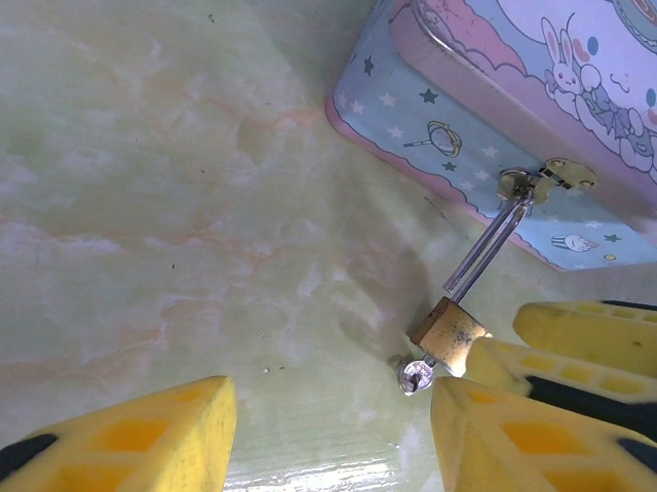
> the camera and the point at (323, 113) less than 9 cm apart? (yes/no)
No.
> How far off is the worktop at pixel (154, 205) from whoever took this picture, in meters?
0.153 m.
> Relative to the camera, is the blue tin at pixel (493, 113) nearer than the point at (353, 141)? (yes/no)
Yes.
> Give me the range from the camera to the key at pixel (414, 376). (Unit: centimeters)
18.3 cm.
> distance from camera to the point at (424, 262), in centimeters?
19.6 cm.
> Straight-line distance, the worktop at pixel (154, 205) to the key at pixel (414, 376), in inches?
5.2 in.
